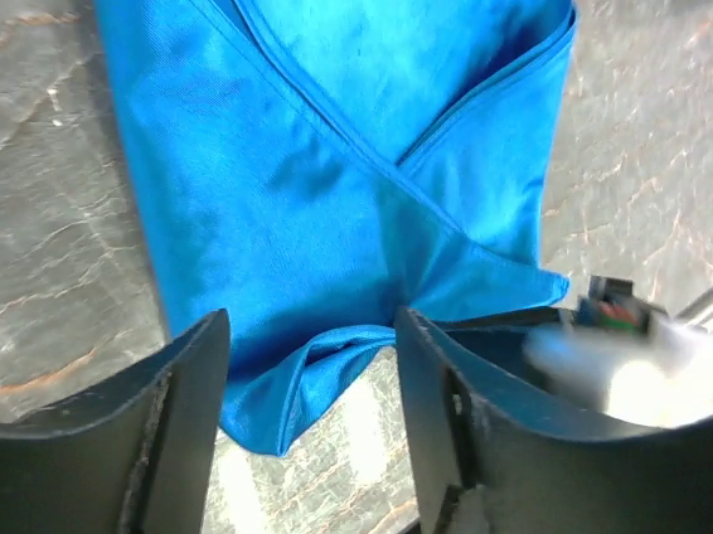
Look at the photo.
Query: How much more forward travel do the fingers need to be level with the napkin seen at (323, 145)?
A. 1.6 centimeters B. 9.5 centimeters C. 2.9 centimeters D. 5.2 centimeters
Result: B. 9.5 centimeters
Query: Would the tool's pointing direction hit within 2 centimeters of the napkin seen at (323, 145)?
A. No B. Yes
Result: B. Yes
